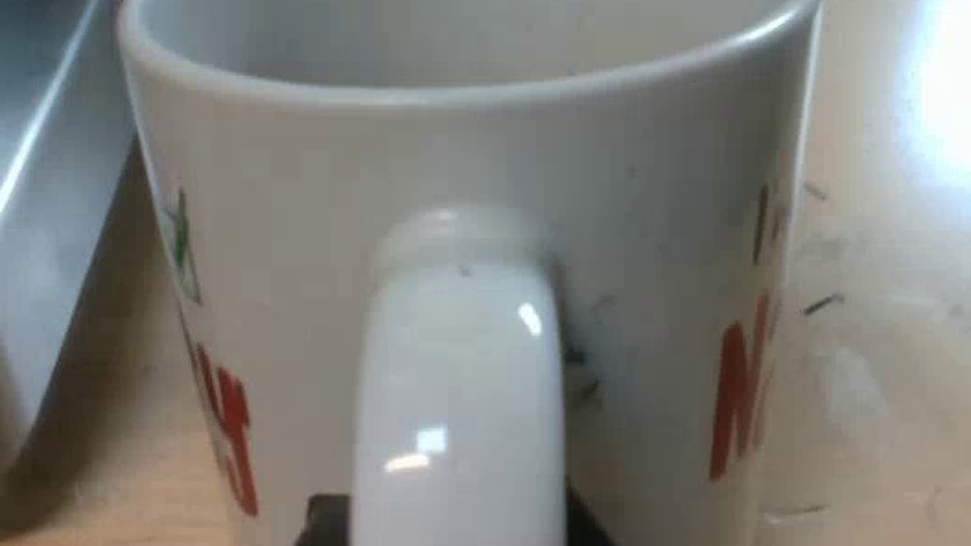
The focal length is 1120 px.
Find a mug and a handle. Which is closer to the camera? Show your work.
Mug: pixel (474, 94), depth: about 10.7 cm
Handle: pixel (456, 445), depth: about 8.7 cm
Depths: 8.7 < 10.7
Closer: handle
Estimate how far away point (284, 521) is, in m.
0.14
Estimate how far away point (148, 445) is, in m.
0.22
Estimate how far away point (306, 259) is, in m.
0.12
